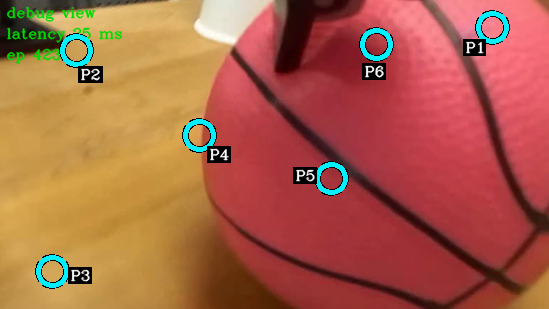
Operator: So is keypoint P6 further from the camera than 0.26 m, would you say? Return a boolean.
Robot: false
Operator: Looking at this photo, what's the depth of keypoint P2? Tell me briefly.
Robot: Roughly 0.356 m from the viewpoint.
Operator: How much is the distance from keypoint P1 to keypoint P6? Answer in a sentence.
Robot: That's roughly 0.031 m.
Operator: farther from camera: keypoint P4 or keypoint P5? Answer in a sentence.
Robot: That would be keypoint P4.
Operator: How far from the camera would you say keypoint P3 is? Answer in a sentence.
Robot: It's about 0.173 m away.
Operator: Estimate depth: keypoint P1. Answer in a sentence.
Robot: The depth is 0.140 m.
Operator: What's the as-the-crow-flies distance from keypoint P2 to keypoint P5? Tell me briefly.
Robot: Straight line: 0.278 m.
